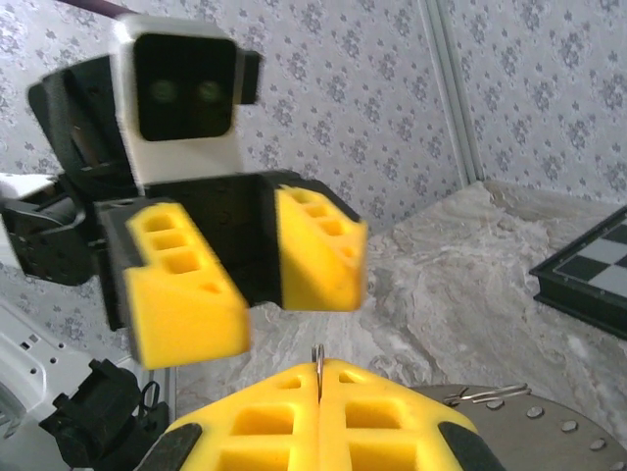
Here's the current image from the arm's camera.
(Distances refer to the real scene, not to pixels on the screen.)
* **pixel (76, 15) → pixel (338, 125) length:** 463 millimetres
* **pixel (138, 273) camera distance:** 109 millimetres
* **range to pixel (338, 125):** 760 millimetres
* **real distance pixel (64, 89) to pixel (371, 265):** 563 millimetres
